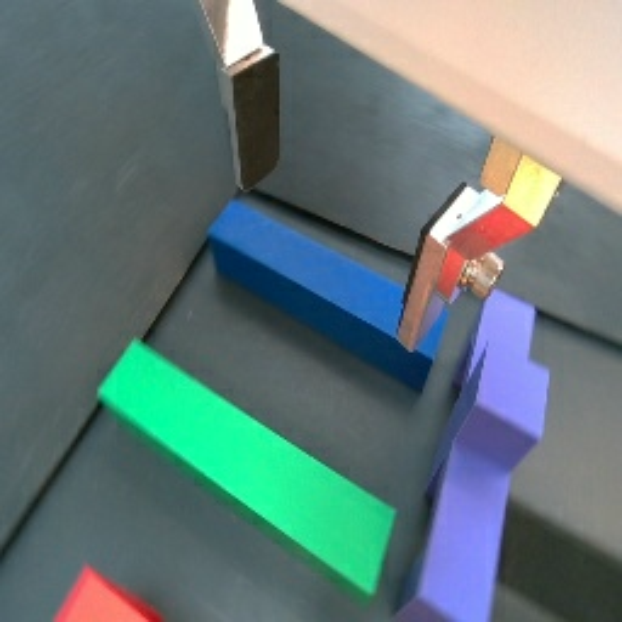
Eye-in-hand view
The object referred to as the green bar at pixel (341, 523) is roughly 19.8 cm long.
